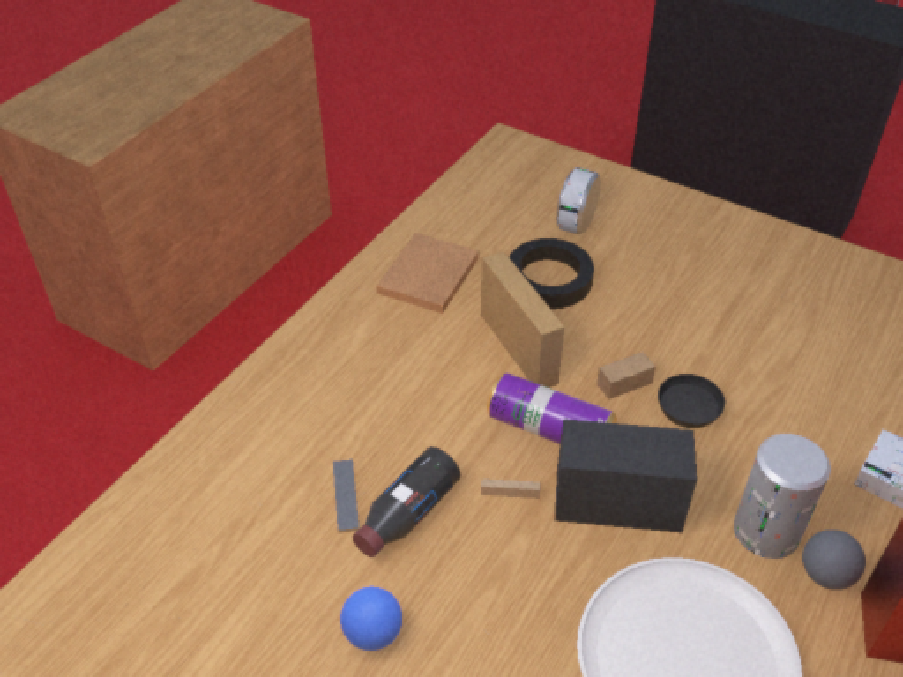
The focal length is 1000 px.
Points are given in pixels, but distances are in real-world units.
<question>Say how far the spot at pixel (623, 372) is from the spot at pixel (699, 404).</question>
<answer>approx. 0.093 m</answer>
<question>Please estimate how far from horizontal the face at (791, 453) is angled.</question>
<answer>approx. 0°</answer>
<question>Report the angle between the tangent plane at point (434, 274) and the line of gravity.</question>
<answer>approx. 90°</answer>
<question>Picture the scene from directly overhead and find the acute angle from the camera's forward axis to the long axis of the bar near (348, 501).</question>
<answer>approx. 8°</answer>
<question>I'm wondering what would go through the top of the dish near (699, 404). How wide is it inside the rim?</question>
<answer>approx. 0.072 m</answer>
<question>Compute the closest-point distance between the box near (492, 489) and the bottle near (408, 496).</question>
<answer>approx. 0.022 m</answer>
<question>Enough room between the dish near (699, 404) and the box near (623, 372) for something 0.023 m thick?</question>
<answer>no</answer>
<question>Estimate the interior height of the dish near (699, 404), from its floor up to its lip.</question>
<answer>approx. 0.012 m</answer>
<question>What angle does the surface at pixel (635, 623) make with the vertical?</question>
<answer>approx. 90°</answer>
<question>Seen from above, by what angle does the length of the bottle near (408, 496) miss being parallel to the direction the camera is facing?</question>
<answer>approx. 38°</answer>
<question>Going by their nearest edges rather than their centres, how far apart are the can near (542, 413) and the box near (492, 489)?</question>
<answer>approx. 0.055 m</answer>
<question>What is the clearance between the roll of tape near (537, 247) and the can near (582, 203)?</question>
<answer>approx. 0.022 m</answer>
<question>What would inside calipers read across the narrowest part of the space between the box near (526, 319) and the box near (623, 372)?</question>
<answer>approx. 0.044 m</answer>
